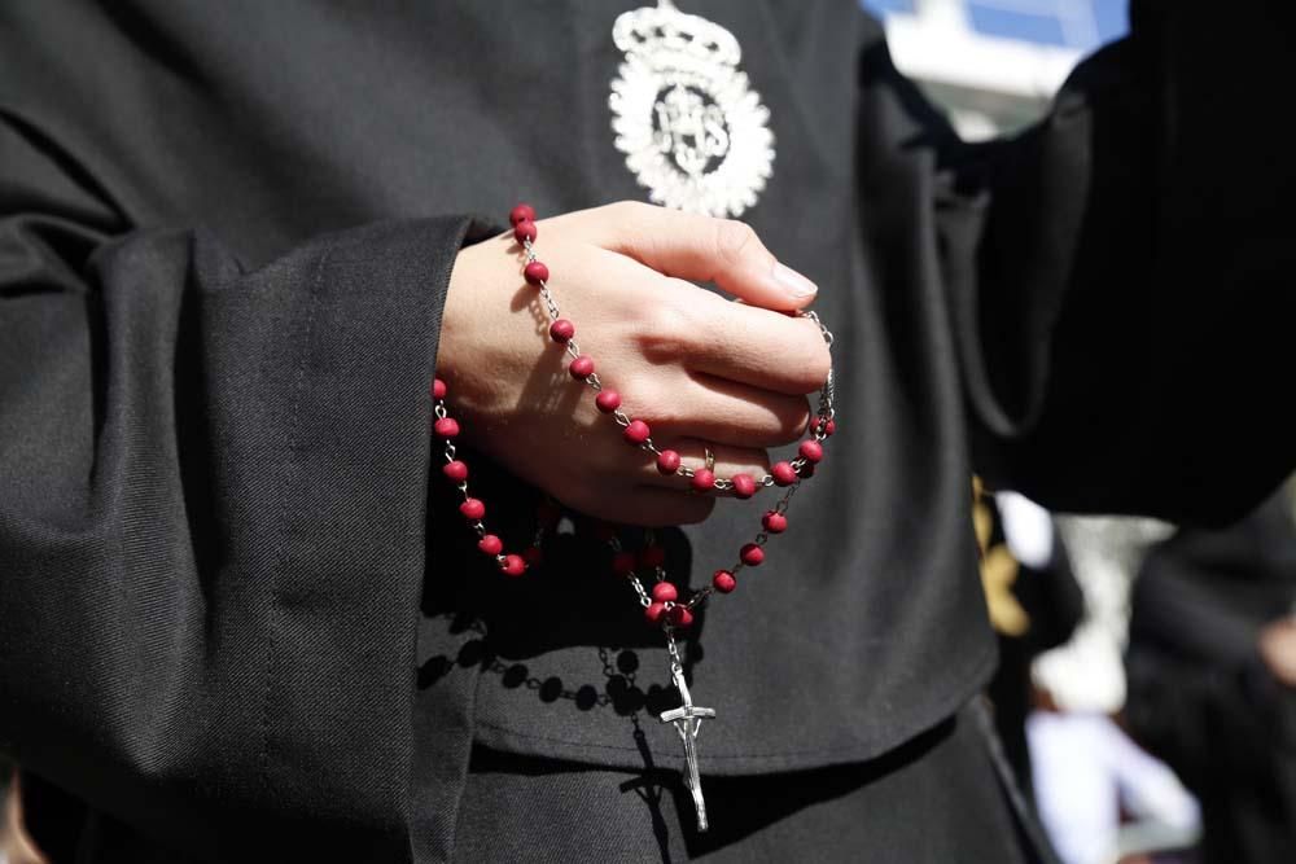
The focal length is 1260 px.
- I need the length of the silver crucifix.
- Somewhere around 4.3cm.
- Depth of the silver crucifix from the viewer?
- It's about 31.7cm away.
